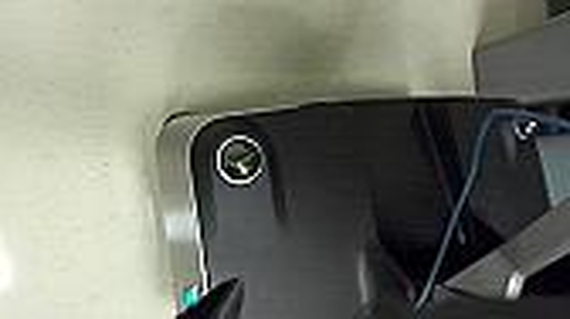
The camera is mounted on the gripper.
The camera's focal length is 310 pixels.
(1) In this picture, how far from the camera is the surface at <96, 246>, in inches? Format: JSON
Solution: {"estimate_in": 21.3}
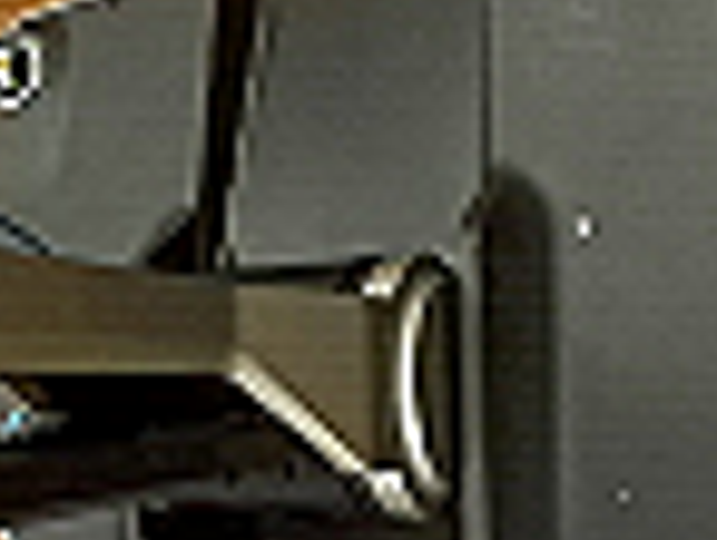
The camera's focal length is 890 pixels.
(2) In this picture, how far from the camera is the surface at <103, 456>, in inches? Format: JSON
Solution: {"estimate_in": 11.1}
